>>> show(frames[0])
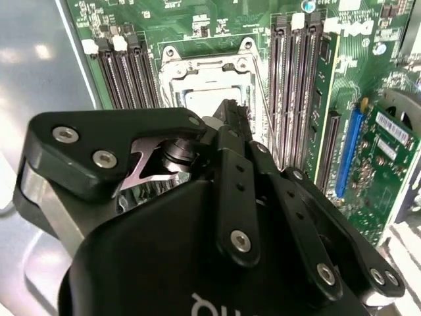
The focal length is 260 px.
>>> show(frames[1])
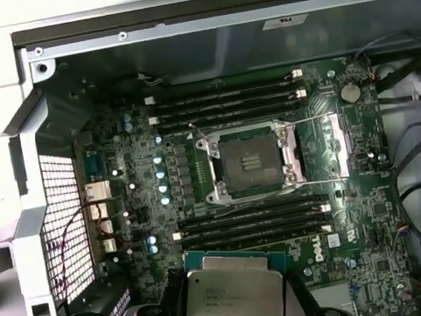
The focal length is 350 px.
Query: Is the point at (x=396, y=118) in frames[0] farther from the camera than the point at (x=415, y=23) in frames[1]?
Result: no
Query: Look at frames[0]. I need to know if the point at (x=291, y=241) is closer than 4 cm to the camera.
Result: no
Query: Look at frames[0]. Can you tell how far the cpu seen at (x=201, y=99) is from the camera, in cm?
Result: 19.8 cm
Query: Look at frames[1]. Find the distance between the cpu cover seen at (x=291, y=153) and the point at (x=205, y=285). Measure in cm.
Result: 22.1 cm
